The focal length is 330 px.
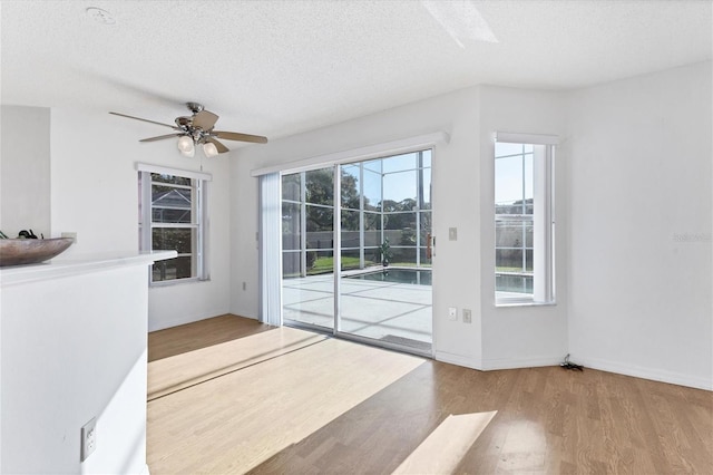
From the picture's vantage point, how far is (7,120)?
3.43 meters

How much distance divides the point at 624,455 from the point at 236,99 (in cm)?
412

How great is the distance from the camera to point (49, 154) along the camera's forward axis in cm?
358

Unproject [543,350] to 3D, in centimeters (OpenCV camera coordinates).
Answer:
(181, 110, 320)

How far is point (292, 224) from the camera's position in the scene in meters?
4.75

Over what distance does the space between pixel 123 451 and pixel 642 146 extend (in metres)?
4.26

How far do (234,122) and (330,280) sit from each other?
232 centimetres

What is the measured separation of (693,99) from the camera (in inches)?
108

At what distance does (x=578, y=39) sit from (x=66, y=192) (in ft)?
16.7

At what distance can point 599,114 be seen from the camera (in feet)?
10.2

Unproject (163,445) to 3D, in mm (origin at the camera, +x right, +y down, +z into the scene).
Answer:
(-1190, 1279, 2035)

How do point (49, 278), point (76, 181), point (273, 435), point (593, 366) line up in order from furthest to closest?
point (76, 181)
point (593, 366)
point (273, 435)
point (49, 278)

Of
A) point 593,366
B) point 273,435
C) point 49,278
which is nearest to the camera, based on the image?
point 49,278

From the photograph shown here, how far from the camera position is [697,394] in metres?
2.60

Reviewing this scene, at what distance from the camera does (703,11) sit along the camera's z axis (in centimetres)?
208

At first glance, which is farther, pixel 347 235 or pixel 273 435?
pixel 347 235

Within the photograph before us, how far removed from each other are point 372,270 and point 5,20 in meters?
3.56

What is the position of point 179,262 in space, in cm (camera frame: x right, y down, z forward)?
(-261, 37, 488)

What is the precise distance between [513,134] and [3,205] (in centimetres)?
517

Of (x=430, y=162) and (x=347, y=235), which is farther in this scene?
(x=347, y=235)

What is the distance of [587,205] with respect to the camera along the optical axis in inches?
124

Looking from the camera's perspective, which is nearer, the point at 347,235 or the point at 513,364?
the point at 513,364

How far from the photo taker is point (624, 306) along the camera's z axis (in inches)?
118
